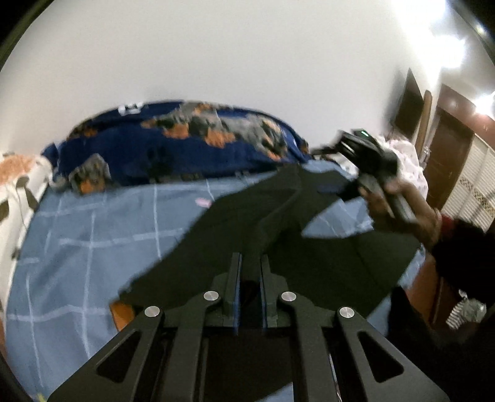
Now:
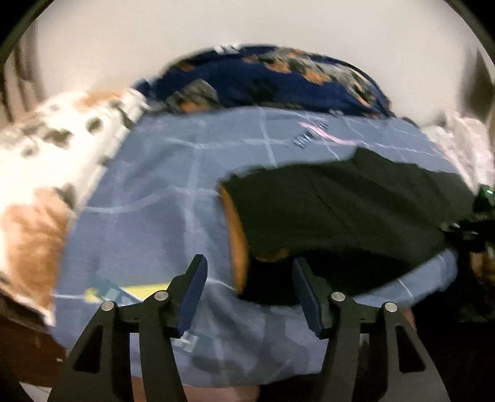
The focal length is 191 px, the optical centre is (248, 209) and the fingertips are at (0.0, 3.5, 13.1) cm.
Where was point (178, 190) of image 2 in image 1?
[74, 310]
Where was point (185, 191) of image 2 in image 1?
[80, 311]
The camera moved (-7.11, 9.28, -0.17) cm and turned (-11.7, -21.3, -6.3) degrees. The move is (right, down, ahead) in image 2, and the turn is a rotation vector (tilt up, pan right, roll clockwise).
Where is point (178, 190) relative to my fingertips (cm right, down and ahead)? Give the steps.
Match in image 1: (74, 310)
Lens distortion: too large to triangulate
Estimated depth ≈ 23.8 cm
Right of the camera ≈ -9.2 cm
Down from the camera ≈ -2.4 cm
From the fingertips = (right, down, depth) - fingertips = (-9.2, -2.4, 23.8) - (0.0, 3.5, 13.1) = (-9.2, -5.9, 10.7) cm
Between the fingers? no
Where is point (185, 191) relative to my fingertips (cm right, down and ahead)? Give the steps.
Match in image 1: (80, 311)
Lens distortion: too large to triangulate
Estimated depth ≈ 23.6 cm
Right of the camera ≈ -8.1 cm
Down from the camera ≈ -2.3 cm
From the fingertips = (right, down, depth) - fingertips = (-8.1, -2.3, 23.6) - (0.0, 3.5, 13.1) = (-8.1, -5.8, 10.5) cm
Between the fingers? no
